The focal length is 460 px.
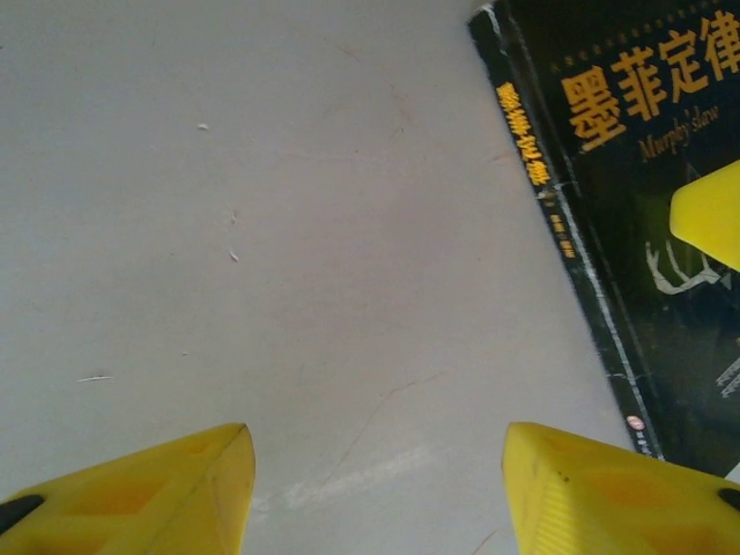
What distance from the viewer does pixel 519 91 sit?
15.8 centimetres

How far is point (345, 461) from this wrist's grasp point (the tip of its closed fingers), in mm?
53

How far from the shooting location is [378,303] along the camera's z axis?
148 mm

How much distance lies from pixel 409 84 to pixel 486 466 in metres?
0.138

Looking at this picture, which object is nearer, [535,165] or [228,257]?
[228,257]

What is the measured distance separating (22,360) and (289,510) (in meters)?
0.081

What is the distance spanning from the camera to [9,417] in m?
0.106

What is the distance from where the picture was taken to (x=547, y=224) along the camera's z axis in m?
0.179

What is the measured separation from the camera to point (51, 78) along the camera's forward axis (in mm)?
112

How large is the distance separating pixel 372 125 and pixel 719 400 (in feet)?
0.605

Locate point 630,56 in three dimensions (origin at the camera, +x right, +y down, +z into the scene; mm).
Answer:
(99, -84, 172)

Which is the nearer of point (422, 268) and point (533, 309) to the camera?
point (422, 268)

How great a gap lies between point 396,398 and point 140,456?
8.7cm

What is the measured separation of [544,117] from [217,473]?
148 mm

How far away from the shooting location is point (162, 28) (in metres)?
0.123

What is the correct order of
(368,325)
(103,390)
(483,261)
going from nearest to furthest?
1. (103,390)
2. (368,325)
3. (483,261)

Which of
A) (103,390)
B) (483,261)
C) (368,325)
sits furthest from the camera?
(483,261)

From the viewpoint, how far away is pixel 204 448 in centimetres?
8.0

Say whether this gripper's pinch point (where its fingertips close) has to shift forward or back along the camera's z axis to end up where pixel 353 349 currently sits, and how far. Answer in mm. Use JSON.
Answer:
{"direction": "forward", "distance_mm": 50}

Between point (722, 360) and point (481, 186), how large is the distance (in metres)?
0.131

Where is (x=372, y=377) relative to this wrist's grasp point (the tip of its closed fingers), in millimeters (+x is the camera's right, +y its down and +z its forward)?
(-1, -3, 52)

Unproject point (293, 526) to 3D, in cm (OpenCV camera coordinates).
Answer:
(-2.3, 7.4, 13.3)

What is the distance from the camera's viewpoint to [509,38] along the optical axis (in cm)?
15.4

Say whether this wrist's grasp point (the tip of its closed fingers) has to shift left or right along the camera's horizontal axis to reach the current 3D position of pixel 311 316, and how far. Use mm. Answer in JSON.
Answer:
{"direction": "left", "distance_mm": 19}

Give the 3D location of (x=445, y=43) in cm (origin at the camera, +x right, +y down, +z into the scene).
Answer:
(2.7, -8.4, 16.2)

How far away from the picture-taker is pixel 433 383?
0.155 meters

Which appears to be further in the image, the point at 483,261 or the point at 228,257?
the point at 483,261
